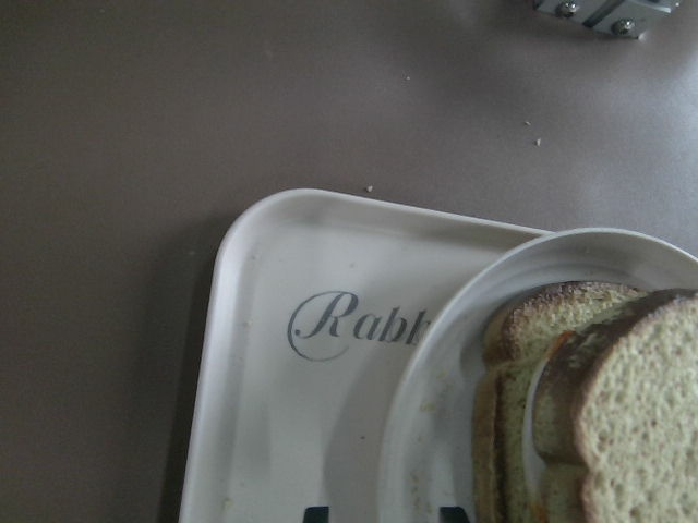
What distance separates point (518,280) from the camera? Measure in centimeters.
19.0
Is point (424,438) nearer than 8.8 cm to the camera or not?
No.
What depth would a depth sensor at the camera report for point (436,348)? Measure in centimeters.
18.0
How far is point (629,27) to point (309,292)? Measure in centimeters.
20.7
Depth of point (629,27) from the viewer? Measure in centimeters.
24.7
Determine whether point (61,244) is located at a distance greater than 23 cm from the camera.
No.
